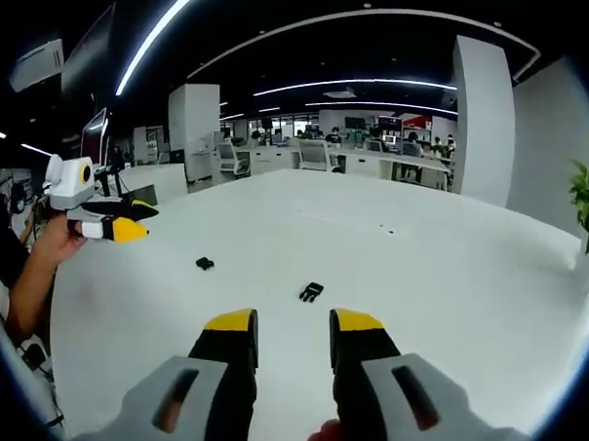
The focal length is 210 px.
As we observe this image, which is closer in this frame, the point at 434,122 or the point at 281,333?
the point at 281,333

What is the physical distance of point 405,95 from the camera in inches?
155.59

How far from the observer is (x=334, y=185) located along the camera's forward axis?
779 millimetres

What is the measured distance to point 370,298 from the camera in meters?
0.236

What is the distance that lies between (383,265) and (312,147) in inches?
94.73

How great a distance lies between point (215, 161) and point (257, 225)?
3.806 meters

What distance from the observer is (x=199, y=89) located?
3.884 m

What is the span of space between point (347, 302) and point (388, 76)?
4.814 meters

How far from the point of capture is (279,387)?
0.441ft

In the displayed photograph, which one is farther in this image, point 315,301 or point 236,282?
point 236,282

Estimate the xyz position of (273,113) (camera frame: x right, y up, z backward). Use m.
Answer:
(-0.576, 2.935, -5.069)

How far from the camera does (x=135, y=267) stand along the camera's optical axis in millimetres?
285

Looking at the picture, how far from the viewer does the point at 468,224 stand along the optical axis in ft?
1.410

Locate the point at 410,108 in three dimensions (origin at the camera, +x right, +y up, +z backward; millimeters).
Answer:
(2939, 2878, -4074)

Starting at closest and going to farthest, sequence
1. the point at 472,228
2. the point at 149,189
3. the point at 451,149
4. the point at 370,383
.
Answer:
the point at 370,383
the point at 472,228
the point at 149,189
the point at 451,149

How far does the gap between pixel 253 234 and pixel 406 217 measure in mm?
380

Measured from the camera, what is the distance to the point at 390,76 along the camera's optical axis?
10.617ft

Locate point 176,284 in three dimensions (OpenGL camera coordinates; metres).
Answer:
(-0.176, -0.095, -0.258)

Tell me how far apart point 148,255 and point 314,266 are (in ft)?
1.037

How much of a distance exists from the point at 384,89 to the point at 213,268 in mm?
5543

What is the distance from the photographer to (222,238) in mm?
390

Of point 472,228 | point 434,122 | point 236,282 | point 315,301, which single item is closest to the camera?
point 315,301

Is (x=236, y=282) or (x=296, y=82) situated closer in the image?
(x=236, y=282)
